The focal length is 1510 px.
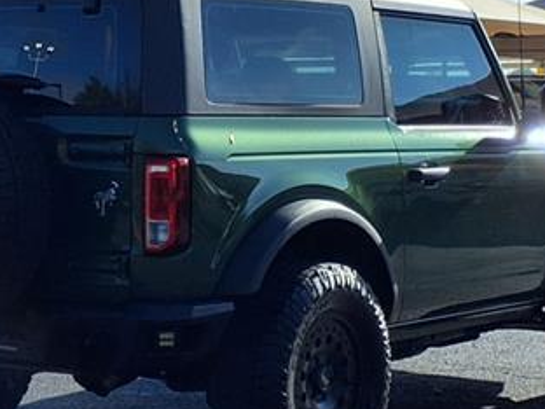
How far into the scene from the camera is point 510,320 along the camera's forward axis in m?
7.10

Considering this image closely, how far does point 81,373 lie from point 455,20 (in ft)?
8.68

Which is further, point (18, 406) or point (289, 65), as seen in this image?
point (18, 406)

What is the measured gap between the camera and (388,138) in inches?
242

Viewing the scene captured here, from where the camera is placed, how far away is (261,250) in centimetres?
537

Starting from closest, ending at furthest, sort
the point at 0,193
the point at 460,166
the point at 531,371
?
the point at 0,193, the point at 460,166, the point at 531,371

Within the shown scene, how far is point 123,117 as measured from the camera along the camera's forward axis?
5.28 m

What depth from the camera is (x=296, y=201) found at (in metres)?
5.59

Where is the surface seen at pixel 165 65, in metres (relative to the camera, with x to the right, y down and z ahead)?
(-0.38, -0.49, 5.31)

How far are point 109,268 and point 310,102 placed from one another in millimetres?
1148

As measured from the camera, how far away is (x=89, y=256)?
208 inches

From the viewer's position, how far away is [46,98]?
5.49m

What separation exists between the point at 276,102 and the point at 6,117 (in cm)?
109

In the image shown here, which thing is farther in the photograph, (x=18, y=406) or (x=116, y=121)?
(x=18, y=406)

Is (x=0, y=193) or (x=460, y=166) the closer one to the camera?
(x=0, y=193)

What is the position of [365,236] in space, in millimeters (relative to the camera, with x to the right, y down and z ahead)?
(362, 125, 5895)

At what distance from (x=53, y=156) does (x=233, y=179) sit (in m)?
0.64

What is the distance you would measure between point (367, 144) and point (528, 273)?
1.40m

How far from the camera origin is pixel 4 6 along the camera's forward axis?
5.74 meters

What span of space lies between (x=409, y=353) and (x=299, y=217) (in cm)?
142

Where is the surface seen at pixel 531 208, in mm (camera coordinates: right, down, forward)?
(1185, 19, 6980)

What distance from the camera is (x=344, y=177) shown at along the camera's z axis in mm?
5829

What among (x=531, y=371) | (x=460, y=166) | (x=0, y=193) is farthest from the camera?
(x=531, y=371)
